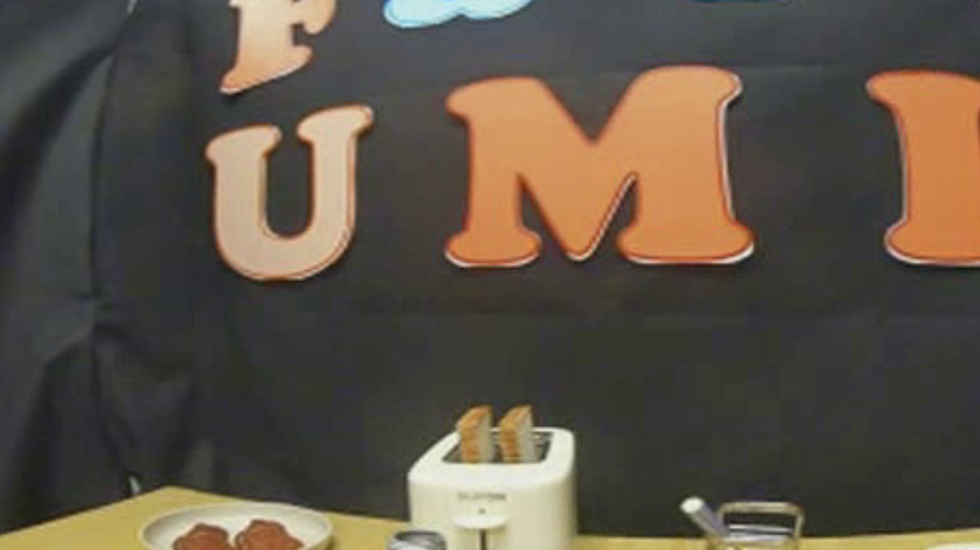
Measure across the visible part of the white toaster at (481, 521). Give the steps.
True size ≈ 13.0 cm
Endpoints: (411, 521), (575, 521)
Apparent size = 575 - 411 = 164 px
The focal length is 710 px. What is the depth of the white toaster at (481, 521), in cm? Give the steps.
Depth = focal length × true size / apparent size = 710 × 13.0 / 164 = 56.3 cm
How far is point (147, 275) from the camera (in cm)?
100.2
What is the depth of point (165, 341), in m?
1.004
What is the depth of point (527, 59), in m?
0.768
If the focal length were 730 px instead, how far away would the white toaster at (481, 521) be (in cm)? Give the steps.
Depth = focal length × true size / apparent size = 730 × 13.0 / 164 = 57.9 cm
